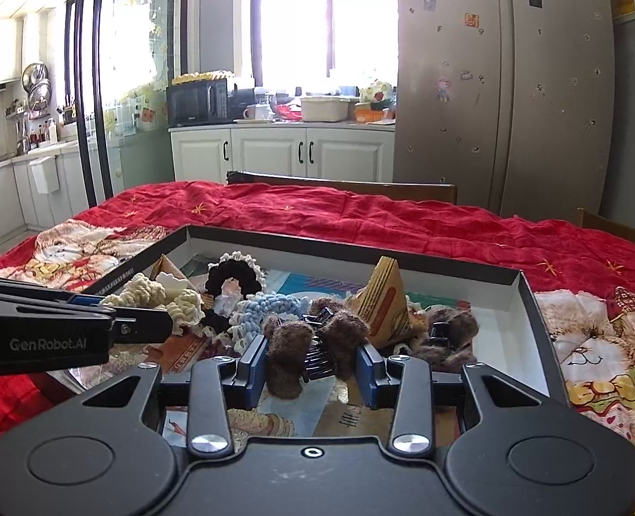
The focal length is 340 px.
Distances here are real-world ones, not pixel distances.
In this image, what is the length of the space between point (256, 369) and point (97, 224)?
483 millimetres

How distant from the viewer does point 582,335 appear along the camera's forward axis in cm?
22.0

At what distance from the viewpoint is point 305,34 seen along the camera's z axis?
6.104 feet

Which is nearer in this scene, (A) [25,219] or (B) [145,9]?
(B) [145,9]

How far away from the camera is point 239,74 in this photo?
197.6 cm

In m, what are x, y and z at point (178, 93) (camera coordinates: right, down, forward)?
(-0.847, -1.009, 1.807)

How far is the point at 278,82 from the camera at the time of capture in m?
2.034

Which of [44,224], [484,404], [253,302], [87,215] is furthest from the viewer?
[44,224]

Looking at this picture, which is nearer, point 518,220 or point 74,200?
point 518,220

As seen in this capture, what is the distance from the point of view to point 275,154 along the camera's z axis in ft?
5.814

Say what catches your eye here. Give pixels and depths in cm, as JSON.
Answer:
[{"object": "brown fuzzy hair clip", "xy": [310, 339], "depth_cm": 12.8}, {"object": "shallow black box", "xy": [529, 302], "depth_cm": 21.5}]

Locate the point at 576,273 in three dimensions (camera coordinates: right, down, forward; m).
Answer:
(0.292, 0.017, 0.307)

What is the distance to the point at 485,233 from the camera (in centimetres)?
41.1

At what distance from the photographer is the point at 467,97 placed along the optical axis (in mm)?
1074

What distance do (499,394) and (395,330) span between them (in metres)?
0.120

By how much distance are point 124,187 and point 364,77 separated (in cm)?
158.9

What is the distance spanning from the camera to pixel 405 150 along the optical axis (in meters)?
1.239

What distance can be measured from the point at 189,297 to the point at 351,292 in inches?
5.18
